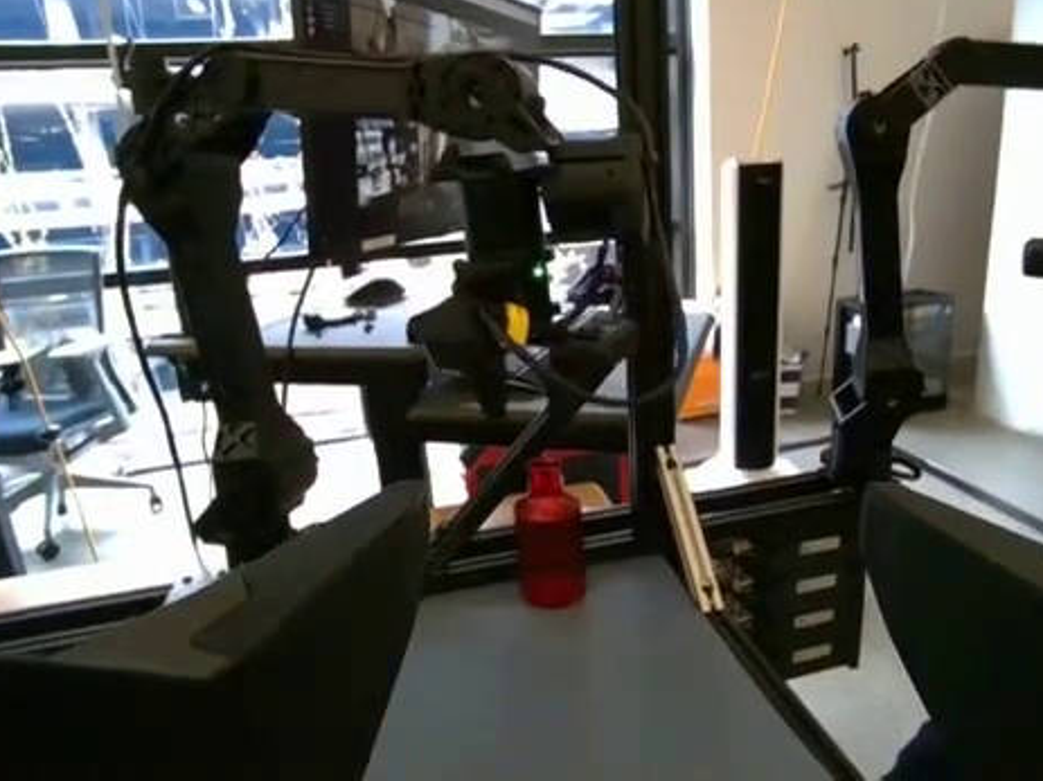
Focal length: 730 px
For the ribbed red vase, the width is 5.6 cm.
Looking through the camera, the ribbed red vase is about 62.0 cm away.
